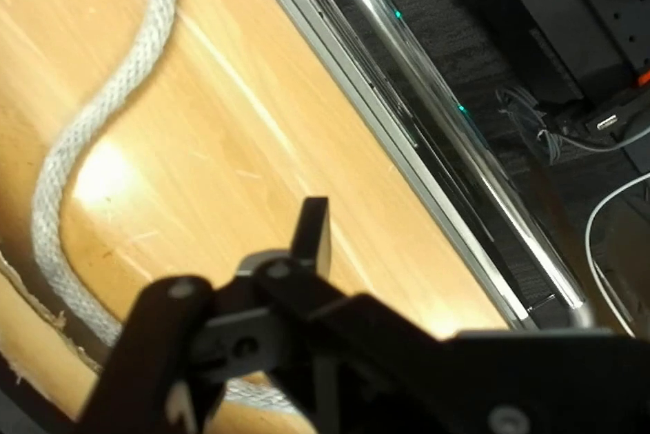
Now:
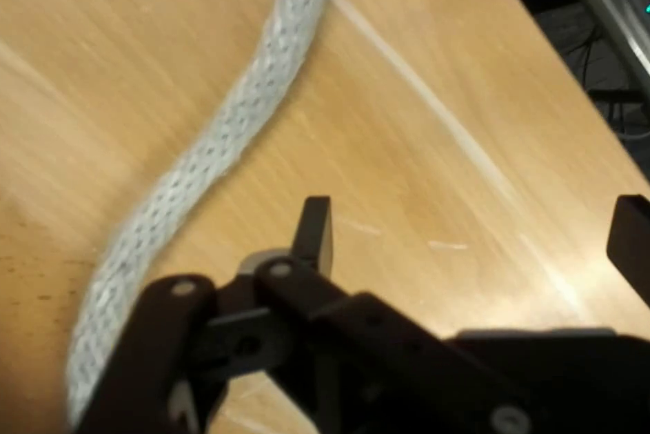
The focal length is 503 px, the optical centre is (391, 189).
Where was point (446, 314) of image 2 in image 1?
[246, 217]
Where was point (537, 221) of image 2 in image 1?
[307, 169]
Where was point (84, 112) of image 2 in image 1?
[52, 67]
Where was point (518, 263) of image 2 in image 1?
[294, 194]
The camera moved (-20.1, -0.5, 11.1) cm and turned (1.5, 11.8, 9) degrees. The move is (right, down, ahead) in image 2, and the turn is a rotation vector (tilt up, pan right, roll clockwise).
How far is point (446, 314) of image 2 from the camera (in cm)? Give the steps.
In image 1: (246, 217)
Lens distortion: small
Corrected for the turn = (246, 217) rotated by (-1.5, -11.8, -9) degrees = (133, 266)
Shift in x = 133 - 446 = -313 px
Pixels from centre = 133 - 391 = -258 px
Depth = (focal length * move right - pixels from centre * move ahead) / shift = (503 * (-20.1) - (-258) * 11.1) / (-313) = (-10110.3 - (-2863.8)) / (-313) = -7246.5 / (-313) = 23.2 cm
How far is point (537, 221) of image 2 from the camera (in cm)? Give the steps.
In image 1: (307, 169)
Lens distortion: small
Corrected for the turn = (307, 169) rotated by (-1.5, -11.8, -9) degrees = (194, 204)
Shift in x = 194 - 537 = -343 px
Pixels from centre = 194 - 391 = -197 px
Depth = (focal length * move right - pixels from centre * move ahead) / shift = (503 * (-20.1) - (-197) * 11.1) / (-343) = (-10110.3 - (-2186.7)) / (-343) = -7923.6 / (-343) = 23.1 cm
